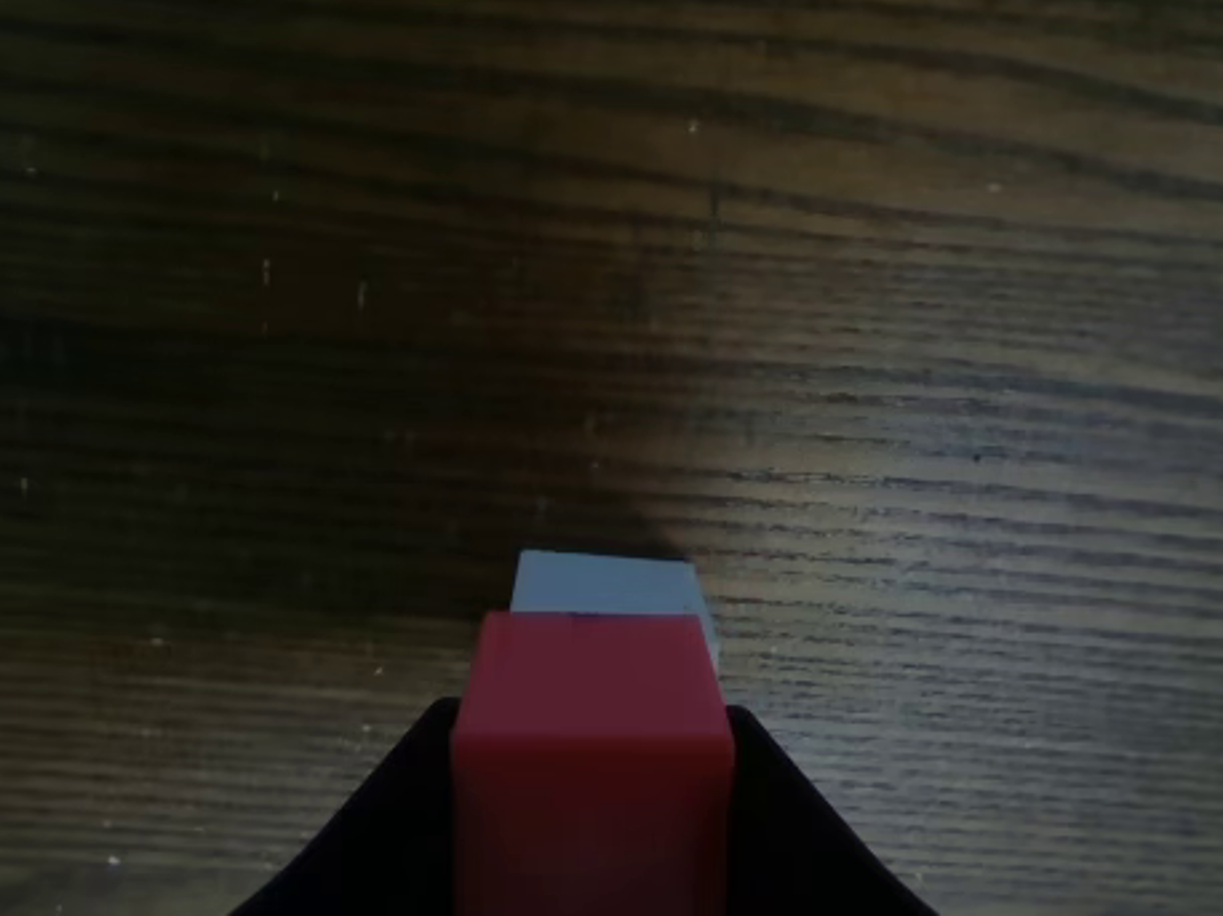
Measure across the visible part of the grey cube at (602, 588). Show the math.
True span ~ 2.7 cm
Edges: (519, 567), (708, 615)
Span in pixels = sqrt((708 - 519)**2 + (615 - 567)**2) = 195 px
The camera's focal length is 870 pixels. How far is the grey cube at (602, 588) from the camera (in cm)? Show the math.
Distance = focal length * true span / span in pixels = 870 * 2.7 / 195 = 12.0 cm
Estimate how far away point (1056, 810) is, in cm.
14.2
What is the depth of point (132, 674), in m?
0.131
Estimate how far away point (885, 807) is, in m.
0.141
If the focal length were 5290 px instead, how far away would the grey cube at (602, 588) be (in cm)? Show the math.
Distance = focal length * true span / span in pixels = 5290 * 2.7 / 195 = 73.2 cm
